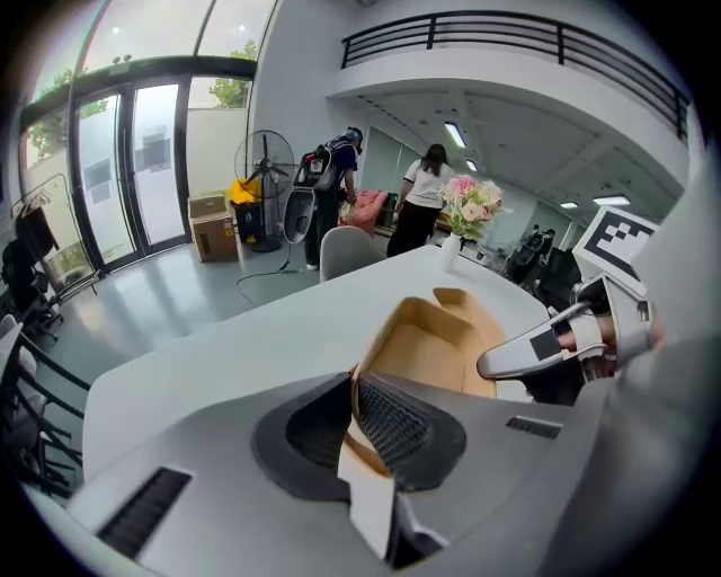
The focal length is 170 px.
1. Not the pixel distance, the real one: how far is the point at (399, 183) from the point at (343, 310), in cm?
525.6 cm
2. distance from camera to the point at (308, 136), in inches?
85.8 in
